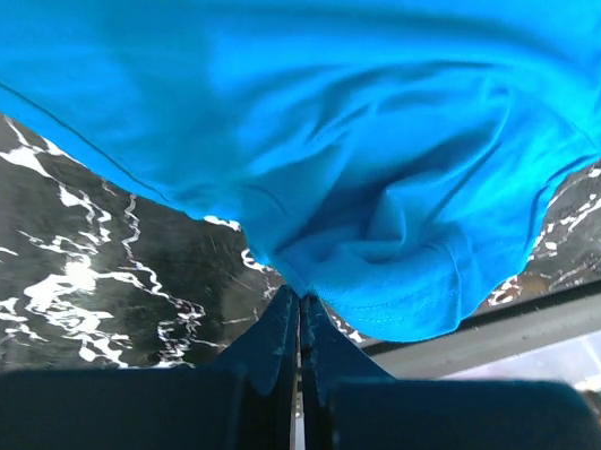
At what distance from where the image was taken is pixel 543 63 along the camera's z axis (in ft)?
0.495

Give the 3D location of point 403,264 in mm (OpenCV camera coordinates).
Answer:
(39, 15, 166)

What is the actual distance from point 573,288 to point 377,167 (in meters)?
0.304

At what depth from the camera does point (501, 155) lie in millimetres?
176

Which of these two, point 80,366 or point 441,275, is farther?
point 80,366

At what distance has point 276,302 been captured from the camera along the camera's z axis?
0.123 metres

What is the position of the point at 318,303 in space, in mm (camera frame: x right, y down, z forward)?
(5, 22, 123)

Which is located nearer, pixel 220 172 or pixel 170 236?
pixel 220 172

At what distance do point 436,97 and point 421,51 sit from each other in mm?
22

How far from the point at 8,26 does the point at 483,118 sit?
0.147m

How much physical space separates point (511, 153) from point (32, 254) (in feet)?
0.623

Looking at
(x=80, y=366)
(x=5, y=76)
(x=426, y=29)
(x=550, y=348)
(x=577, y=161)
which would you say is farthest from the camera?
(x=550, y=348)

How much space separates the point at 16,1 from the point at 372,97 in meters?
0.097

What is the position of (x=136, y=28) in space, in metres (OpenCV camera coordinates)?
(-0.040, -0.048, 0.109)

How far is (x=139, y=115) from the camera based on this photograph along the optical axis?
4.95 inches

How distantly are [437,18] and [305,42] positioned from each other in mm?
41

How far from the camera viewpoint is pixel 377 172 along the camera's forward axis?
16.8 cm

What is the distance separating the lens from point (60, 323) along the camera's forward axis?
20.6 cm

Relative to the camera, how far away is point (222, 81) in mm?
125

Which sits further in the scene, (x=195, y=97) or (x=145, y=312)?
(x=145, y=312)

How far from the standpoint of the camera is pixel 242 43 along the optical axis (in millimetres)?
118

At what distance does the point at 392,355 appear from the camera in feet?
1.218

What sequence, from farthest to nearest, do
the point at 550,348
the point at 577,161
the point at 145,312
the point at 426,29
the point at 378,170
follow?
1. the point at 550,348
2. the point at 145,312
3. the point at 577,161
4. the point at 378,170
5. the point at 426,29
